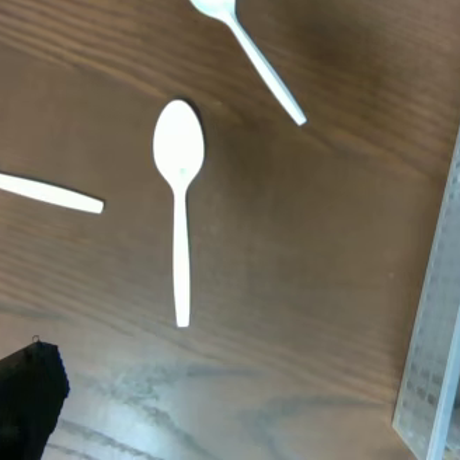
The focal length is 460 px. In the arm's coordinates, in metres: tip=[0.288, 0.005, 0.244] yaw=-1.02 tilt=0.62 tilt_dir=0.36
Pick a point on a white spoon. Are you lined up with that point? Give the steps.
White spoon: pixel (178, 143)
Spot straight below the gripper: (224, 303)
Gap right in the picture ~ -0.039 m
Gap up in the picture ~ 0.120 m
Picture right, in the arm's axes = (cos(yaw), sin(yaw)) = (cos(-1.02), sin(-1.02)) = (0.523, -0.852)
Picture up, in the arm's axes = (-sin(yaw), cos(yaw)) = (0.852, 0.523)
Move = gap right * picture right + gap up * picture up = -0.039 * (0.523, -0.852) + 0.120 * (0.852, 0.523) = (0.082, 0.096) m
New position = tip + move = (0.288, 0.005) + (0.082, 0.096) = (0.370, 0.101) m
Distance to move = sqrt(0.082**2 + 0.096**2) = 0.126 m
Lined up (within 0.02 m)? 0.126 >= 0.02, so no
